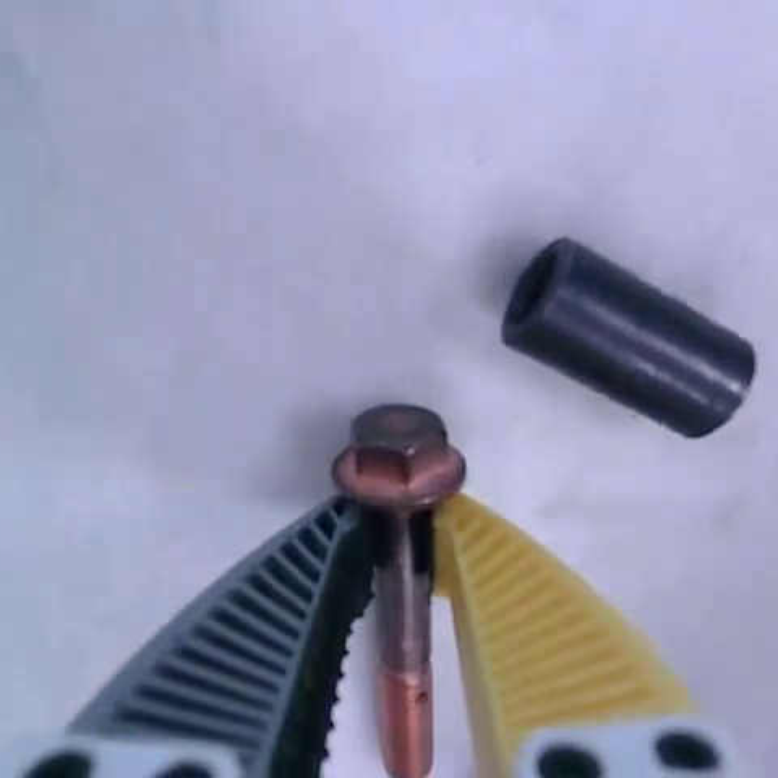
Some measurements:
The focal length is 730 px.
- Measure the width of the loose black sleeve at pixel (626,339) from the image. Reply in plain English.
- To grasp the loose black sleeve at pixel (626,339), the gripper must open about 1.8 centimetres.
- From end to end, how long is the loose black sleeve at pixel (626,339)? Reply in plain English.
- The maximum extent of the loose black sleeve at pixel (626,339) is roughly 4.0 centimetres.
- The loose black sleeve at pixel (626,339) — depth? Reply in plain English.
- The photo places the loose black sleeve at pixel (626,339) at a depth of 11.1 centimetres.
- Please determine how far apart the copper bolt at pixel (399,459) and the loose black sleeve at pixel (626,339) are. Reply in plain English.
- distance from the copper bolt at pixel (399,459) to the loose black sleeve at pixel (626,339) is roughly 3.9 centimetres
